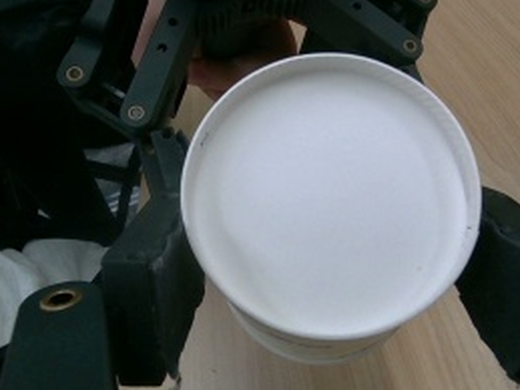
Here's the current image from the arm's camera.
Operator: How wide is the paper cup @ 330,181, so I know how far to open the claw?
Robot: 0.055 metres
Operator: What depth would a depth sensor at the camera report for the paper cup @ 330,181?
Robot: 0.084 metres
